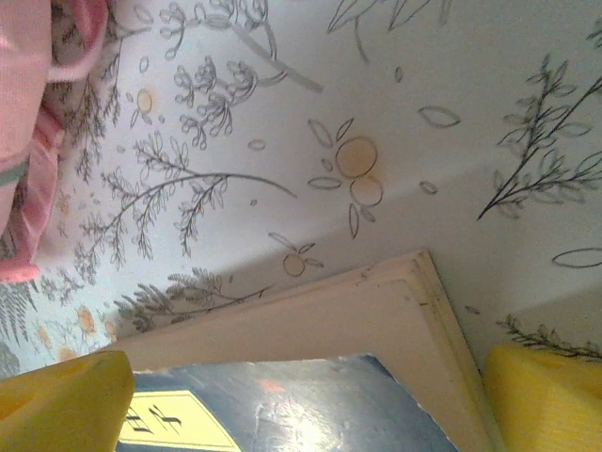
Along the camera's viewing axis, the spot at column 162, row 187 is fifteen centimetres out.
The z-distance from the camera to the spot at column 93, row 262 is twenty centimetres.
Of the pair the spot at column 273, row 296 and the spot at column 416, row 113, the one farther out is the spot at column 273, row 296.
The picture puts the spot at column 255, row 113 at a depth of twelve centimetres.
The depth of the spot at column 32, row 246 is twenty-three centimetres.
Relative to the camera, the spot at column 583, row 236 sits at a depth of eight centimetres.
